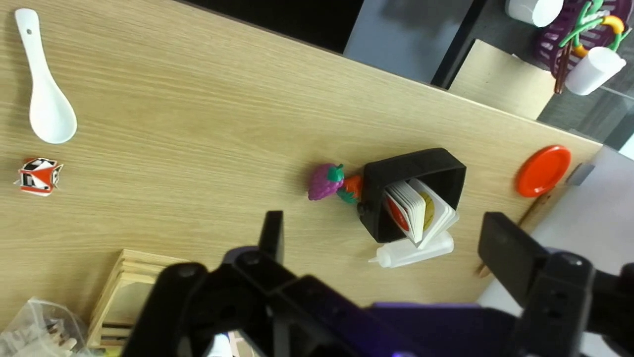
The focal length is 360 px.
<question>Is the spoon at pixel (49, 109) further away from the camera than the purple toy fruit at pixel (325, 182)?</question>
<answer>No</answer>
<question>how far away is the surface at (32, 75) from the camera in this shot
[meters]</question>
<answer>0.387 meters</answer>
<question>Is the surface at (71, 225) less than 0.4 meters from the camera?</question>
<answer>No</answer>
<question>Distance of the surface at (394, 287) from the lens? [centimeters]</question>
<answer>88.8 centimeters</answer>
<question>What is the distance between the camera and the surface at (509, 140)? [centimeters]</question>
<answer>72.7 centimeters</answer>
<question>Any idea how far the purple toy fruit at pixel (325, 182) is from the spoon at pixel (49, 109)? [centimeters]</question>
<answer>36.7 centimeters</answer>
